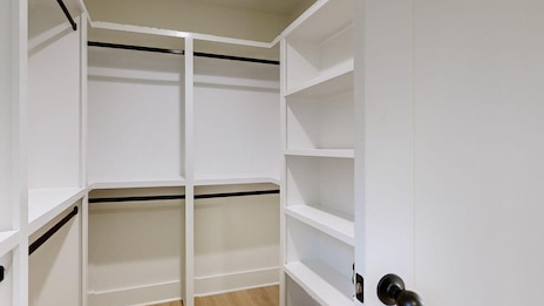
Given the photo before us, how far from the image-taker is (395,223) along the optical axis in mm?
557

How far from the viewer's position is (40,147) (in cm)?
116

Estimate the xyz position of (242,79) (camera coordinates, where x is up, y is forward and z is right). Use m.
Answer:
(0.62, 2.24, -0.27)

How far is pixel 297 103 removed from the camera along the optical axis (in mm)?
1876

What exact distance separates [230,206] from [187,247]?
53 centimetres

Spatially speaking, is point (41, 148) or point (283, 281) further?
point (283, 281)

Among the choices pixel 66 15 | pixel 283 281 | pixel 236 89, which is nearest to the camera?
pixel 66 15

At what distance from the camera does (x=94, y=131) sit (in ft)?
5.89

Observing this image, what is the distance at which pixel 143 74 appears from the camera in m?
1.92

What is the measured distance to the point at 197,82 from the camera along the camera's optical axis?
6.85ft

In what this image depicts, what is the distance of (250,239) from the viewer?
234 centimetres

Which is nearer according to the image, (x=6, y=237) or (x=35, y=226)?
(x=6, y=237)

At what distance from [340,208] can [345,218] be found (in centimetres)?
17

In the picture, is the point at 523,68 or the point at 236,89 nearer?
the point at 523,68

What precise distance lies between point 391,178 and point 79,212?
4.77 feet

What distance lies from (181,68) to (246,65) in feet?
1.78

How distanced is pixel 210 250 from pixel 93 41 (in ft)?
5.79

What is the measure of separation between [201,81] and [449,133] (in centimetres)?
186

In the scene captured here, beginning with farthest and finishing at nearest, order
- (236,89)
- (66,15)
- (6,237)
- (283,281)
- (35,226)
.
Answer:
1. (236,89)
2. (283,281)
3. (66,15)
4. (35,226)
5. (6,237)

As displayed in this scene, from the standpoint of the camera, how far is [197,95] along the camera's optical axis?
2.10 meters

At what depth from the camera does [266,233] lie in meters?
2.41

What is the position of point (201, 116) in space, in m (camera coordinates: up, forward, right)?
(0.29, 2.12, -0.59)

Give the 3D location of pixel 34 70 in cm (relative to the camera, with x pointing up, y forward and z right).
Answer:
(39, 115, -114)
